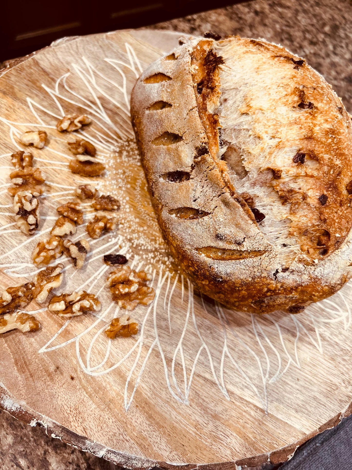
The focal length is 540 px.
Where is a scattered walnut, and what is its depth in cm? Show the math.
Location: (74, 304)
Edge pixels: (48, 306), (99, 302)
Size in pixels = sqrt((99 - 48)^2 + (306 - 302)^2) = 51 px
Physical size ≈ 3.1 cm
Depth = focal length * physical size / size in pixels = 540 * 3.1 / 51 = 32.8 cm
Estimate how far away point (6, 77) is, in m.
0.37
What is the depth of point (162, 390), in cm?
31.3
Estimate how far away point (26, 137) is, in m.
0.36
